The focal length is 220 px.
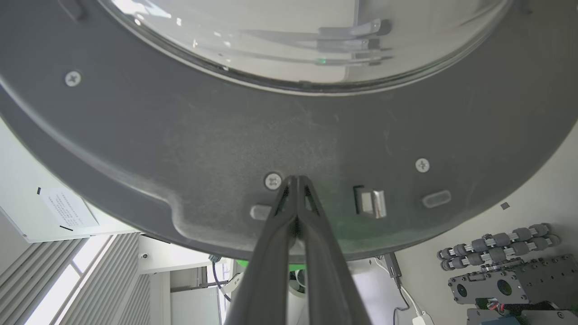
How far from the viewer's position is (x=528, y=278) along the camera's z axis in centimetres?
30.2

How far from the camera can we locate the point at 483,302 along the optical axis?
0.384 m

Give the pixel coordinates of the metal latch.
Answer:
(373,202)

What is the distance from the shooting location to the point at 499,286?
13.36 inches
